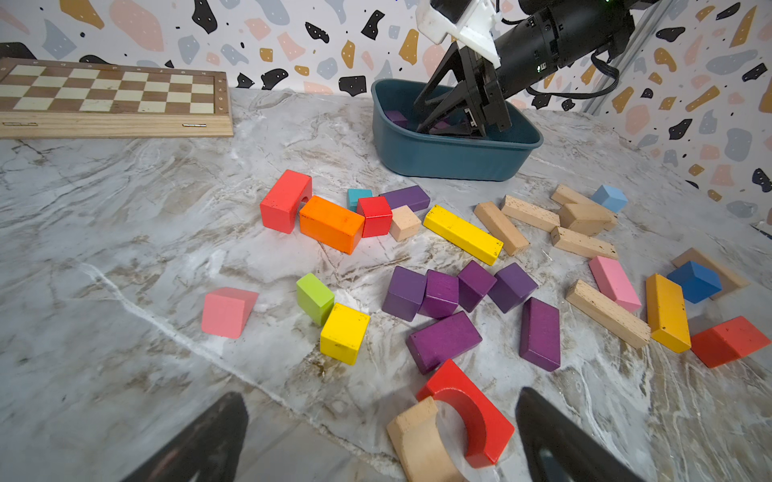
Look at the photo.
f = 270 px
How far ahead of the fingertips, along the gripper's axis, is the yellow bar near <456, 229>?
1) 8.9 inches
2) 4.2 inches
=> 1) 8.9 inches
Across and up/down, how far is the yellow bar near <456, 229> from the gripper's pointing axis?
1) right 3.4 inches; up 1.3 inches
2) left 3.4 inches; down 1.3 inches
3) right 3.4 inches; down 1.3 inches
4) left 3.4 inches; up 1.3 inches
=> 3) right 3.4 inches; down 1.3 inches
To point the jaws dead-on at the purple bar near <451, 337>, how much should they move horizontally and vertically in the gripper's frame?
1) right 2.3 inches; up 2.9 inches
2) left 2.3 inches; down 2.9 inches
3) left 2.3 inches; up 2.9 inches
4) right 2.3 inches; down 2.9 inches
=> 4) right 2.3 inches; down 2.9 inches
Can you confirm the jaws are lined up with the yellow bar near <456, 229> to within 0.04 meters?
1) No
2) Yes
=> 1) No
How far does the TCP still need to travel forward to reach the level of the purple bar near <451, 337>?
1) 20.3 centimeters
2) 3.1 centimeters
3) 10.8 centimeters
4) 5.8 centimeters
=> 3) 10.8 centimeters
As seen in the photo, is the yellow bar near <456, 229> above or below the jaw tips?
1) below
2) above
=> 2) above
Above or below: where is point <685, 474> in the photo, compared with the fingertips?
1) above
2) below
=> 2) below
